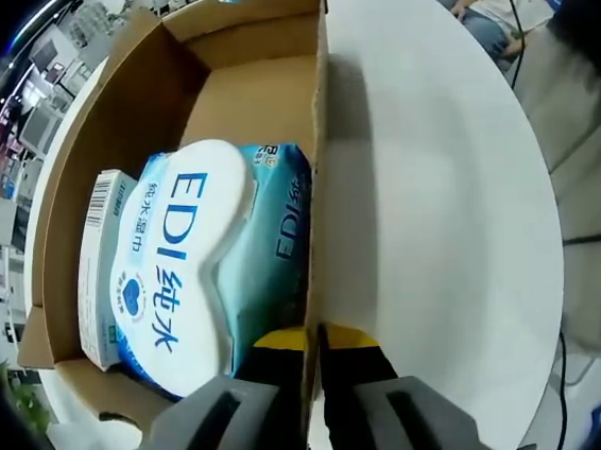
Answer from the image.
Pixel x=395, y=156 is at a depth of 13.7cm.
As far as I can tell, pixel x=191, y=293 is 7.1cm from the camera.
When pixel x=232, y=323 and pixel x=343, y=115 are compared by camera distance, the farther is pixel x=343, y=115.
Of the pair pixel x=436, y=237 and pixel x=353, y=143, the one farther out is pixel x=353, y=143.
The Euclidean distance from pixel x=232, y=323 to pixel x=343, y=115 measures 15.2cm.
In this image, the depth of pixel x=356, y=82 is roughly 15.9cm.
Straight-line distance, pixel x=356, y=82 to pixel x=395, y=156: 8.0cm.
